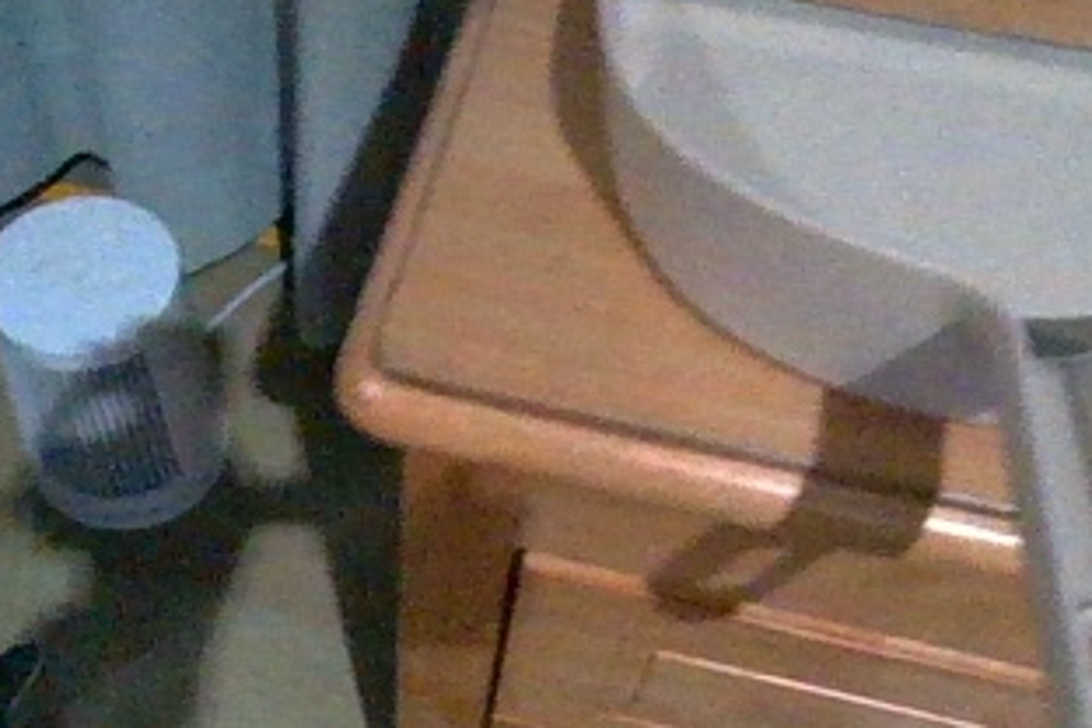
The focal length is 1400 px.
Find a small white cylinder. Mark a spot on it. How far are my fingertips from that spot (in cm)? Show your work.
Where the fingertips would meet: at (614, 707), depth ≈ 10.2 cm
Small white cylinder: at (110, 362), depth ≈ 73.7 cm
Ahead = object depth - fingertip depth = 73.7 - 10.2 = 63.5 cm
Right of the fingertips ≈ -21.0 cm
Down from the fingertips ≈ -4.8 cm
Distance = sqrt(ahead^2 + right^2 + down^2) = sqrt(63.5^2 + (-21.0)^2 + (-4.8)^2) = 67.1 cm
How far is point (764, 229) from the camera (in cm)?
31.7
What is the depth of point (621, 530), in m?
0.388
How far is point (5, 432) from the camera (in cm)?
90.0
